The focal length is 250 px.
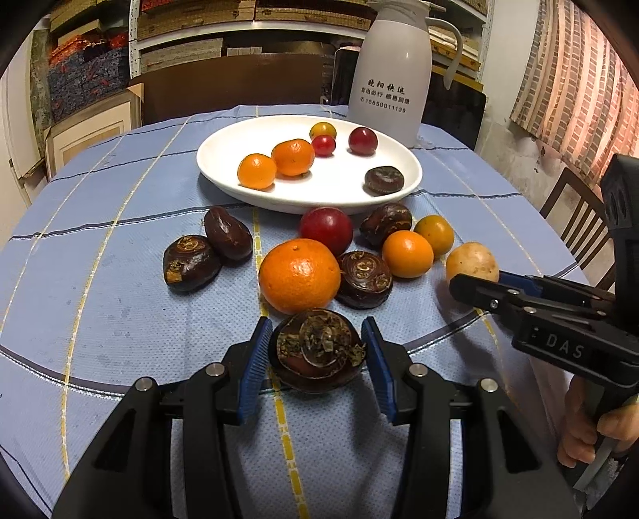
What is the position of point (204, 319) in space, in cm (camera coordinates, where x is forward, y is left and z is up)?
(14.2, 7.0, -3.6)

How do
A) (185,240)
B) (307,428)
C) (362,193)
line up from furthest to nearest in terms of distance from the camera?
1. (362,193)
2. (185,240)
3. (307,428)

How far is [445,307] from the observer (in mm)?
166

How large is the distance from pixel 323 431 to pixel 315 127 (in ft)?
1.089

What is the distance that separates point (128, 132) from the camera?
15.24 inches

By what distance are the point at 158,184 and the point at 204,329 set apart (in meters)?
0.211

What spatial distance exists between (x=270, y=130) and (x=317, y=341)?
32.6cm

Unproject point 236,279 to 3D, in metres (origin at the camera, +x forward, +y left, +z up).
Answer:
(0.165, 0.055, -0.011)

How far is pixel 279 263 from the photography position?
130mm

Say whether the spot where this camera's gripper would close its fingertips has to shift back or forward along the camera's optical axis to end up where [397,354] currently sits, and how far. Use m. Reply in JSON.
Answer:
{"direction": "back", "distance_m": 0.044}

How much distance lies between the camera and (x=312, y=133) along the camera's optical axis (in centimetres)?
29.9

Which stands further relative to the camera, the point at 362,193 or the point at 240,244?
the point at 362,193

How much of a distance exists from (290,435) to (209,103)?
1172mm

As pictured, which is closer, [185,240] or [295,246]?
[295,246]

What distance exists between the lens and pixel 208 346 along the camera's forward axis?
13.0cm

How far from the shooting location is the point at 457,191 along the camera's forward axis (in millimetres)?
302

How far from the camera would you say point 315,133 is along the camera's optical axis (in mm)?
297

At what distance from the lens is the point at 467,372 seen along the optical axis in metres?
0.129

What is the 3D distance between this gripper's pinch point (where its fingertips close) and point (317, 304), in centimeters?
1.2

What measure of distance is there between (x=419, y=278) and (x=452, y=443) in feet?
0.417

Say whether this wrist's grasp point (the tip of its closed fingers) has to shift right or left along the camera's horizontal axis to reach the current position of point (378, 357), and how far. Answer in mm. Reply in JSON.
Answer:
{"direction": "right", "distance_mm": 24}

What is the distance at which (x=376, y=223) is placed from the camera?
0.179 m

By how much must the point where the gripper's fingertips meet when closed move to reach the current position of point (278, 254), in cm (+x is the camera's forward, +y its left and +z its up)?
(0.2, 2.0, 3.9)

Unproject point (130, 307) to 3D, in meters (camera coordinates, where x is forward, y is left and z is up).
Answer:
(0.137, 0.132, -0.032)

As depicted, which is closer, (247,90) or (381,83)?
(381,83)

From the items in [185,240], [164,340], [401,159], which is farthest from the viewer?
[401,159]

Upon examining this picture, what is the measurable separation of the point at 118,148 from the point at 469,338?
61.1 centimetres
